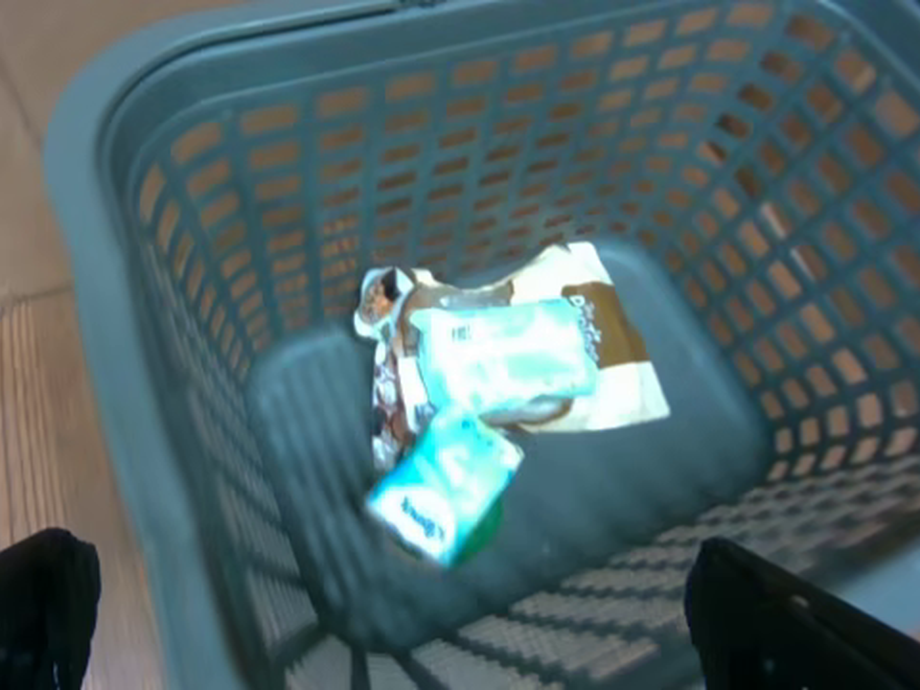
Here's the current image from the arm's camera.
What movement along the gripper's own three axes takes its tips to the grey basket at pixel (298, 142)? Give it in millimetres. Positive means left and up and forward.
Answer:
[+45, +26, +254]
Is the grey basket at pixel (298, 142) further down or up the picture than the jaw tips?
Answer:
up
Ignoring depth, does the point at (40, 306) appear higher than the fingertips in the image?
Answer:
yes
